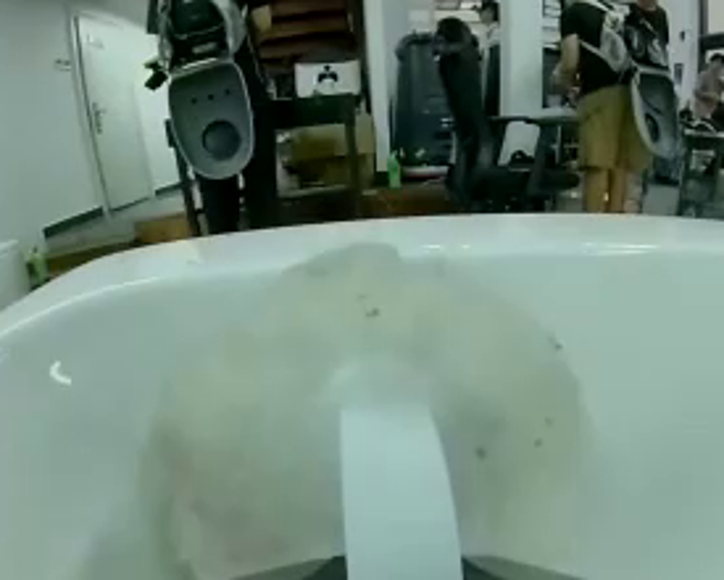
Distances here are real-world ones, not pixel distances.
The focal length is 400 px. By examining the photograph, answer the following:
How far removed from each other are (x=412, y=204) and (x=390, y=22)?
221.5 cm

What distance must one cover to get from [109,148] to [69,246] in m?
1.652

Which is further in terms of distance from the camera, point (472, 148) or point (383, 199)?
point (383, 199)

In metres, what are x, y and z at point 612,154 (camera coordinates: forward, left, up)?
(1.895, -1.296, 0.766)

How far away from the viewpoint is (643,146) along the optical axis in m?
1.787

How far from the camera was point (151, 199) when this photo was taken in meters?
4.566

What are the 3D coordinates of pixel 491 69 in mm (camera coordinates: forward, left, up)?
(2769, -913, 1650)

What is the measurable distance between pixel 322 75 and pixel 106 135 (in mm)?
2309

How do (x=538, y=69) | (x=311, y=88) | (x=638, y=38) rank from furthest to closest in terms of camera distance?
(x=311, y=88)
(x=538, y=69)
(x=638, y=38)

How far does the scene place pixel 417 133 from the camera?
9.226ft

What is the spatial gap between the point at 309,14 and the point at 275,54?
57.5 centimetres

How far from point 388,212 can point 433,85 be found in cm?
96.3

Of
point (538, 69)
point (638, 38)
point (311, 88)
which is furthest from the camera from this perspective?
point (311, 88)

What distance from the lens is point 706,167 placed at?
2420 millimetres

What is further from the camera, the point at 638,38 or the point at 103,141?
the point at 103,141

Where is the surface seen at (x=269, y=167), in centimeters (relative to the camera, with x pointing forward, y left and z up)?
(191.4, 43.9, 59.2)

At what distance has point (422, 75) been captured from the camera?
2.670 m

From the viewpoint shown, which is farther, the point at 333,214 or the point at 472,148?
the point at 333,214

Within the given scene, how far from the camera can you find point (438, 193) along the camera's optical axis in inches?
101.99

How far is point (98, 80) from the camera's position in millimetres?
3566

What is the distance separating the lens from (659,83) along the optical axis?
1661 mm

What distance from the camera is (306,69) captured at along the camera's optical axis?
319.1 centimetres

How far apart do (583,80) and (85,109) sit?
408.4 cm
